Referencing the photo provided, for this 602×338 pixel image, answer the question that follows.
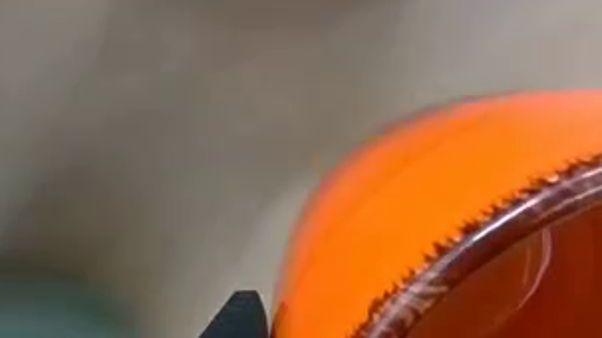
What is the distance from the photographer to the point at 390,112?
232mm

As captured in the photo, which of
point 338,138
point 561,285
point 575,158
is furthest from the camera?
point 338,138

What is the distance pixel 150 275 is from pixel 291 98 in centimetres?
6.7

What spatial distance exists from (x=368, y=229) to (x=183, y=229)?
11.3cm

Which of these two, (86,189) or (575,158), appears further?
(86,189)

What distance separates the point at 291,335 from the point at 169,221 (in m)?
0.112

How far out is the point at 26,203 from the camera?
180 mm

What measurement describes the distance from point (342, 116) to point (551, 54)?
73 millimetres

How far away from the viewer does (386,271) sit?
70 mm

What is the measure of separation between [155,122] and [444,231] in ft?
0.413

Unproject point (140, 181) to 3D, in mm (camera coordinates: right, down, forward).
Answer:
(-47, 4, 183)

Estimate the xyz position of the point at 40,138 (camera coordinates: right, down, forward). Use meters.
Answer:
(-0.074, -0.009, 0.176)

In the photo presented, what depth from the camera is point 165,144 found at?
181 mm

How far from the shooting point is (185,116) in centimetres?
18.0

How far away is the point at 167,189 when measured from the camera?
0.604 ft

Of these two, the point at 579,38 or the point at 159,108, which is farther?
the point at 579,38

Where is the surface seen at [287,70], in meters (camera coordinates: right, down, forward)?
(-0.004, -0.027, 0.180)

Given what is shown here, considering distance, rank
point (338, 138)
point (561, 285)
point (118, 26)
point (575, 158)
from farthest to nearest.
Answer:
point (338, 138) > point (118, 26) > point (561, 285) > point (575, 158)

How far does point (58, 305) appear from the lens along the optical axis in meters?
0.187

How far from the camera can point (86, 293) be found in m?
0.189

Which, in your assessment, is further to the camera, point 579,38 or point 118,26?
point 579,38

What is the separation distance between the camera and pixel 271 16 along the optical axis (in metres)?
0.176

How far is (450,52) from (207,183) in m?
0.099
